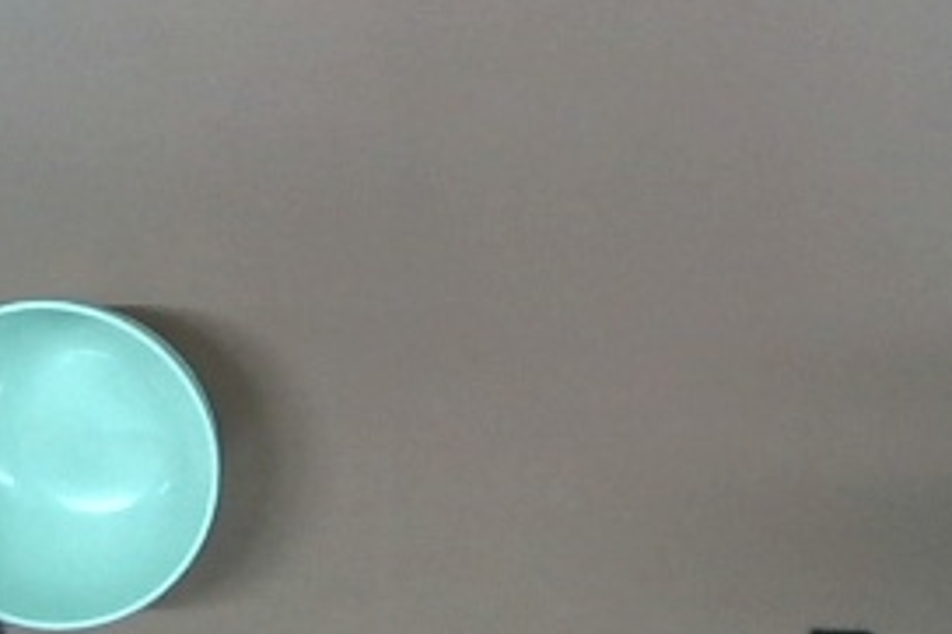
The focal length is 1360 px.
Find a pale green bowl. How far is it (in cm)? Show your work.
Location: (54, 450)
Endpoints: (52, 302), (52, 628)
Span in pixels = 628 - 302 = 326 px
Real span: about 13.1 cm
Distance = focal length * real span / span in pixels = 1360 * 13.1 / 326 = 54.7 cm
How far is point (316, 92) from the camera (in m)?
0.57
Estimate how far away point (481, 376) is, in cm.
58.3
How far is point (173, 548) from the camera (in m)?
0.55
